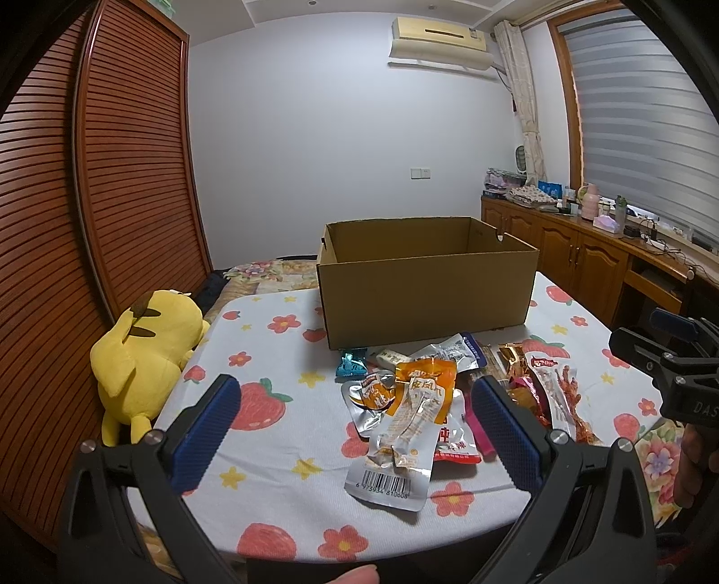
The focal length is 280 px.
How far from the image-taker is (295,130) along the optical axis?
181.3cm

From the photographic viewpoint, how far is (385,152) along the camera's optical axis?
77.79 inches

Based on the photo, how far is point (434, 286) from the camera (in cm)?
33.1

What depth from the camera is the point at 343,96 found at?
5.662ft

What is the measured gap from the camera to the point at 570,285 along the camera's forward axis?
4.275ft

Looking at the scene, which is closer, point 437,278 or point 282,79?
point 437,278

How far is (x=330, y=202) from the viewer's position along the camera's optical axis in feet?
6.941

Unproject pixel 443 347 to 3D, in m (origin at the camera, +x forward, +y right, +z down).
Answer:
(0.321, 0.105, 0.060)

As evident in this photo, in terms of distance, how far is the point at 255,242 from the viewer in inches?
86.20

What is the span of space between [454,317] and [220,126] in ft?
7.526

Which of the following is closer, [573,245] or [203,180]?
[573,245]

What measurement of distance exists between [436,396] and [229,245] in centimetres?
231.6

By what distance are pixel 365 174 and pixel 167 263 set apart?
5.428ft

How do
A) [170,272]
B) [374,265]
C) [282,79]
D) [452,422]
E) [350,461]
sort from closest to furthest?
[350,461] < [452,422] < [374,265] < [170,272] < [282,79]

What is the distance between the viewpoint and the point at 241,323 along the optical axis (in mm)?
446

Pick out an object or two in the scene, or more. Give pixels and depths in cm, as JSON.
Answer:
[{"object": "strawberry-print tablecloth", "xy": [270, 404], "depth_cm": 28.1}, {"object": "orange pouch", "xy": [427, 382], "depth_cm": 25.7}, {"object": "cardboard box", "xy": [427, 292], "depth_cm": 33.5}, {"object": "small teal candy", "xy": [353, 363], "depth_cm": 31.6}, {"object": "silver barcode pouch", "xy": [402, 454], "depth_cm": 19.5}, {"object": "red-and-white sachet", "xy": [454, 443], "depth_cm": 21.6}]

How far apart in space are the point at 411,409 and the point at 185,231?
1.186m

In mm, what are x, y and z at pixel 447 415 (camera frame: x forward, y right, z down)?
(239, 86, 113)
